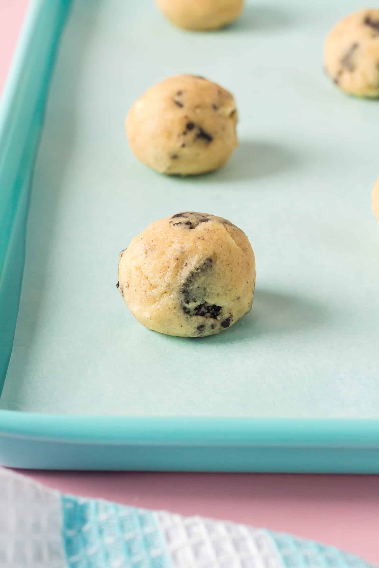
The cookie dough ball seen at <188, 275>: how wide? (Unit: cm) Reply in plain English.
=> 3.9 cm or so.
